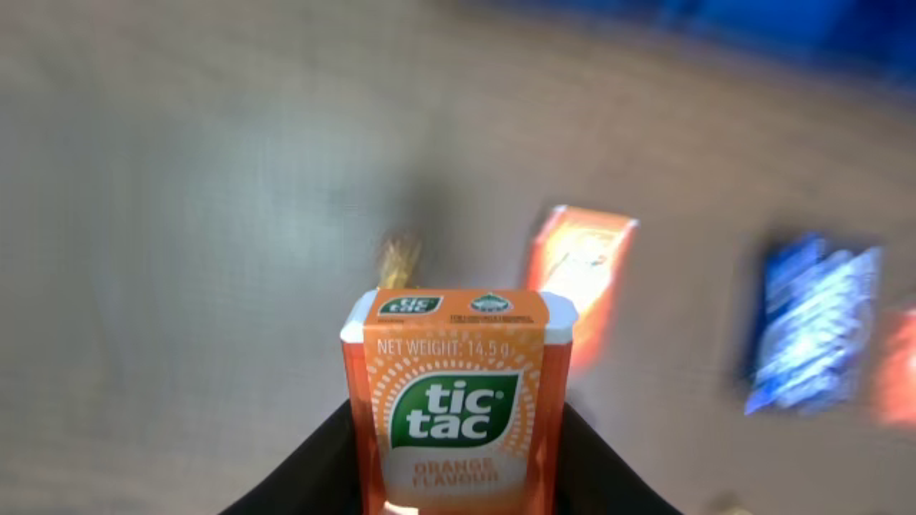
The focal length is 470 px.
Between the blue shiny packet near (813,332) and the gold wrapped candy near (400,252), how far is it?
The real-world distance between the gold wrapped candy near (400,252) and the blue shiny packet near (813,332) is approximately 19.7cm.
